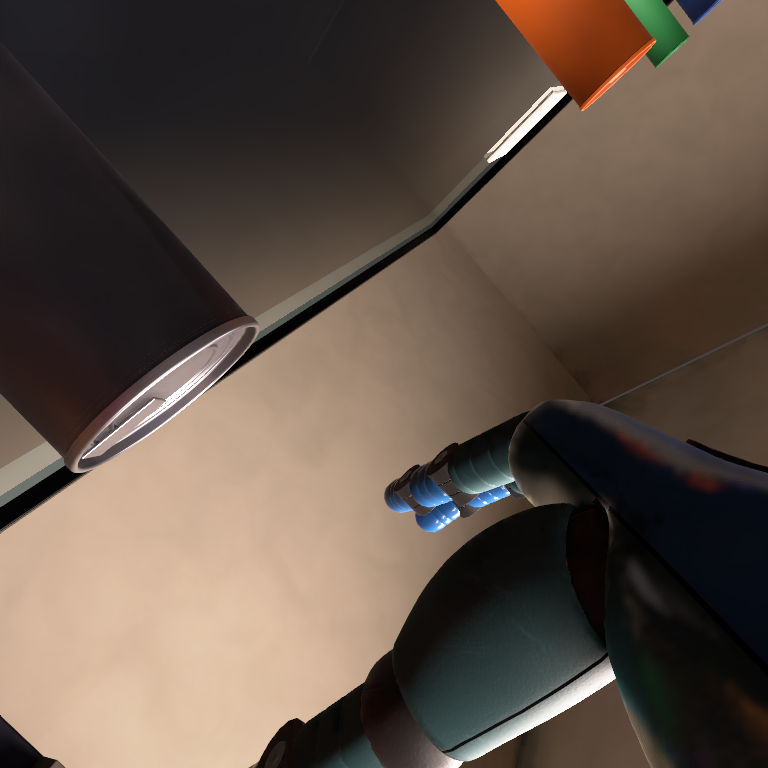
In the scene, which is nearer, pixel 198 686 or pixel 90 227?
pixel 90 227

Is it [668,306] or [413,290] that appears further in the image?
[668,306]

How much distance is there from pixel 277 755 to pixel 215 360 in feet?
0.358

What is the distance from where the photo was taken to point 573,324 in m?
4.964

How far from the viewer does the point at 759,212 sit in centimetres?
385.9

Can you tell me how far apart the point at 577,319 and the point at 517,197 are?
1.342 meters

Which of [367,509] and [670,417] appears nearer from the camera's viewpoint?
[367,509]

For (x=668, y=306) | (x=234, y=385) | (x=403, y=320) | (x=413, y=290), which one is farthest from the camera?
(x=668, y=306)

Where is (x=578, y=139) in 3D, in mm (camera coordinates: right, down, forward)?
(1658, -2084, 4168)

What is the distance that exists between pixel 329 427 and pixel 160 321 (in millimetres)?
2745

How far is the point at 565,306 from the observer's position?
491.1cm

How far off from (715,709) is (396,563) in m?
2.793

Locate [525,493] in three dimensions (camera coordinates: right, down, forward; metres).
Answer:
(0.033, 0.025, 0.114)

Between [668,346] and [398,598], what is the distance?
3.667 m

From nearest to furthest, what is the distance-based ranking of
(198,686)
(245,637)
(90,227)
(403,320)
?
(90,227) < (198,686) < (245,637) < (403,320)

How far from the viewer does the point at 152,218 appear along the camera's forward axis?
0.132 m

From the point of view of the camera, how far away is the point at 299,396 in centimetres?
280.6

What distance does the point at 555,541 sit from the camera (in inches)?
3.09

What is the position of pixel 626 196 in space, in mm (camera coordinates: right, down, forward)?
(2089, -1616, 4213)

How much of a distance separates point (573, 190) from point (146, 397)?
4907 millimetres

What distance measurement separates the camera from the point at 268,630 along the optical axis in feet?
6.901

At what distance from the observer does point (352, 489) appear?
8.951 feet

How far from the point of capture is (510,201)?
4660 mm
